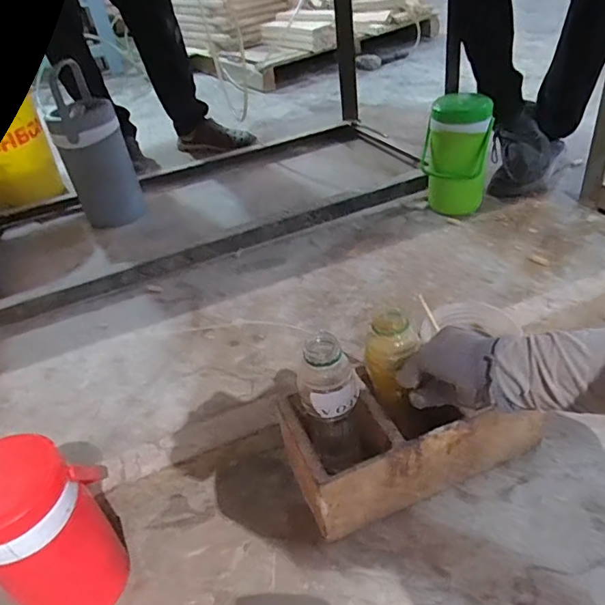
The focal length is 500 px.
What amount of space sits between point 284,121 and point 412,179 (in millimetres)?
740

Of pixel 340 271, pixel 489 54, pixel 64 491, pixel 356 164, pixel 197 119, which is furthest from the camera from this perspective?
pixel 197 119

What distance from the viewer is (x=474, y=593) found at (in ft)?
1.68

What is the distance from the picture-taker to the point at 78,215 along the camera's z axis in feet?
4.35

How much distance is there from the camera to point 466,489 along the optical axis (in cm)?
60.0

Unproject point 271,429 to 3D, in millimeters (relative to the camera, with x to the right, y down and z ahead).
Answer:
(-39, 161, 635)

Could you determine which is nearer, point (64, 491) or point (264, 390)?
point (64, 491)

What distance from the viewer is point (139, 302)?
98.1 cm

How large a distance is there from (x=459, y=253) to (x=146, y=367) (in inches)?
24.66

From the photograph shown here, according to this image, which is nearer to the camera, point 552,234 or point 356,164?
point 552,234

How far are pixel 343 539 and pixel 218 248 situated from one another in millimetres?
676

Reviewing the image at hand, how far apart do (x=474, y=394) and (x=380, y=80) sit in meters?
1.91

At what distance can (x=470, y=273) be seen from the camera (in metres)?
0.94

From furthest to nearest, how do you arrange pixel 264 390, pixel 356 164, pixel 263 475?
pixel 356 164, pixel 264 390, pixel 263 475

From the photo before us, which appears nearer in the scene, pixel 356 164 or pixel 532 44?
pixel 356 164

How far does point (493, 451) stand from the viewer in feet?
1.97

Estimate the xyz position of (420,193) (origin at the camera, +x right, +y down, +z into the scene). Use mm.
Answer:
(276, -254, 1167)

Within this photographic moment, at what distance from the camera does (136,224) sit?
4.154ft

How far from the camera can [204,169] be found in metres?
1.49

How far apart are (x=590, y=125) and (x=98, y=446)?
1367 mm

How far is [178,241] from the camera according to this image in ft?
3.69

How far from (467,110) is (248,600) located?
915mm

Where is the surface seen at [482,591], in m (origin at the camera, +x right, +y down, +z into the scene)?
(0.184, 0.296, 0.513)
